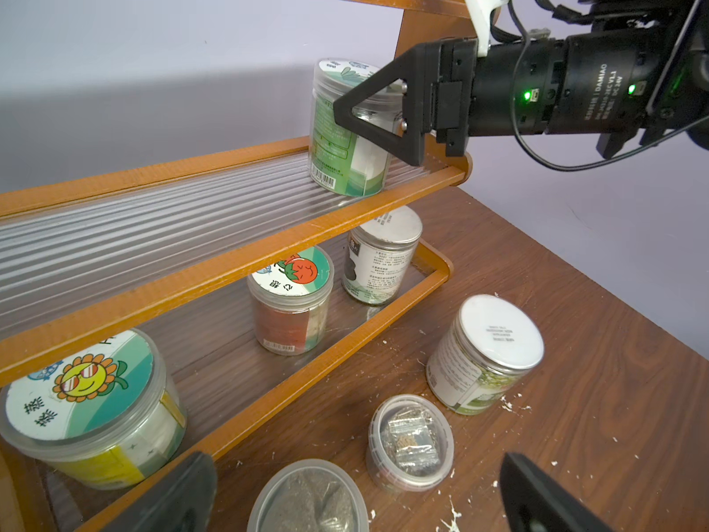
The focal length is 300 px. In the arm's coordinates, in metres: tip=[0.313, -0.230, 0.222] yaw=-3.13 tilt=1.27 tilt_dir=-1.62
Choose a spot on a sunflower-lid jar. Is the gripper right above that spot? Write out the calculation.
Sunflower-lid jar: pixel (87, 404)
Where the gripper would land: below the picture
Gap right in the picture ≈ -0.147 m
Gap up in the picture ≈ 0.052 m
Picture right, in the arm's axes = (cos(yaw), sin(yaw)) = (cos(-3.13), sin(-3.13)) = (-1.000, -0.012)
Picture up, in the arm's axes = (-sin(yaw), cos(yaw)) = (0.012, -1.000)
Move = gap right × picture right + gap up × picture up = -0.147 × (-1.000, -0.012) + 0.052 × (0.012, -1.000) = (0.148, -0.050) m
New position = tip + move = (0.313, -0.230) + (0.148, -0.050) = (0.461, -0.280) m
Length of the move = √(0.148² + (-0.050)²) = 0.156 m
Lined up (within 0.02 m)? 0.156 ≥ 0.02, so no
